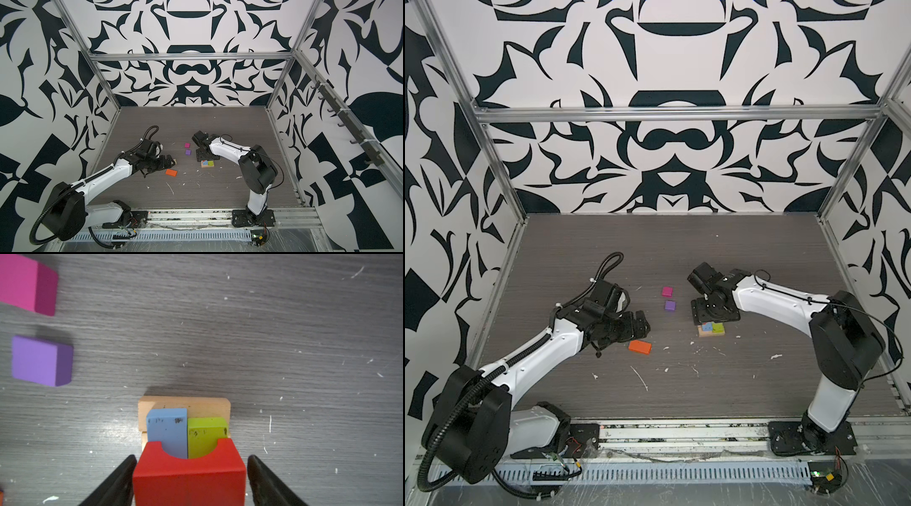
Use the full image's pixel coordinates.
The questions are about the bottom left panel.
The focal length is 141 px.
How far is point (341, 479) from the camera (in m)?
0.15
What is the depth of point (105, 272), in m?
0.11
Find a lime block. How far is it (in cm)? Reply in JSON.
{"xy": [205, 432], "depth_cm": 10.1}
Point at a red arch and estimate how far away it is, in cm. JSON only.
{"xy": [189, 477], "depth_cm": 7.3}
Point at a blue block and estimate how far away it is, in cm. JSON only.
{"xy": [167, 430], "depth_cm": 10.0}
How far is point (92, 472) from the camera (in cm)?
13.6
